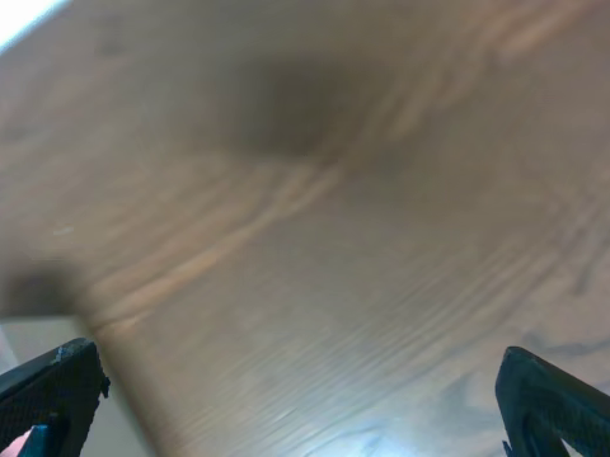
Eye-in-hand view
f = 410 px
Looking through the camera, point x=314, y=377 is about 32.6 centimetres away.
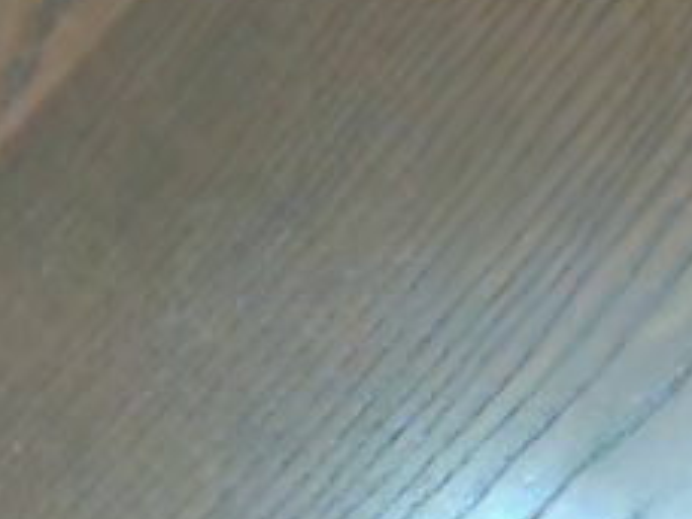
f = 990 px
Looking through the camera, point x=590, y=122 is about 23.7 centimetres away.
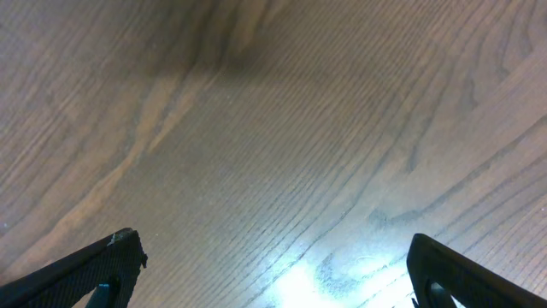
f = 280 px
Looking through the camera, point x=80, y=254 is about 7.1 centimetres away.
